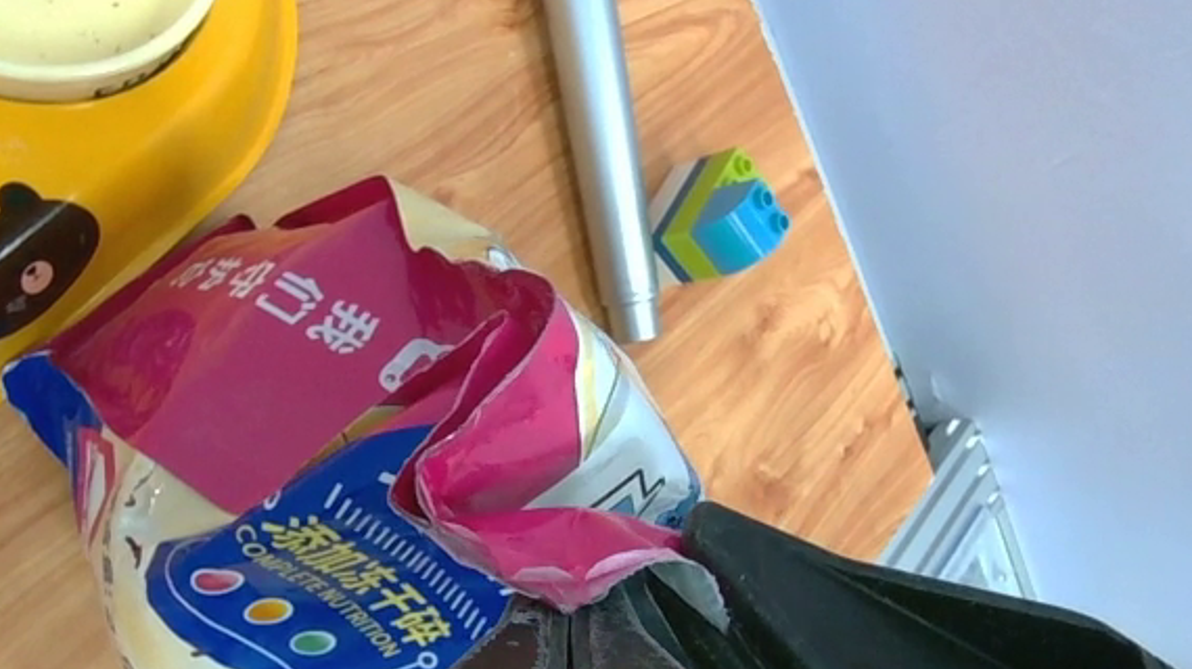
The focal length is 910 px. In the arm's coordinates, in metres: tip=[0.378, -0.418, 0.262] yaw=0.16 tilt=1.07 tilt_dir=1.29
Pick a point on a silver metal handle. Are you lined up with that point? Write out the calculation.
Silver metal handle: at (571, 38)
Going straight down, the gripper lands at: (387, 547)
Error right in the picture ~ 0.163 m
Error up in the picture ~ 0.226 m
Picture right, in the arm's axes = (cos(yaw), sin(yaw)) = (cos(0.16), sin(0.16)) = (0.987, 0.159)
Picture up, in the arm's axes = (-sin(yaw), cos(yaw)) = (-0.159, 0.987)
Move = error right * picture right + error up * picture up = 0.163 * (0.987, 0.159) + 0.226 * (-0.159, 0.987) = (0.125, 0.249) m
New position = tip + move = (0.378, -0.418) + (0.125, 0.249) = (0.503, -0.169) m
Distance to move = sqrt(0.125**2 + 0.249**2) = 0.279 m
Lined up (within 0.02 m)? 0.279 >= 0.02, so no
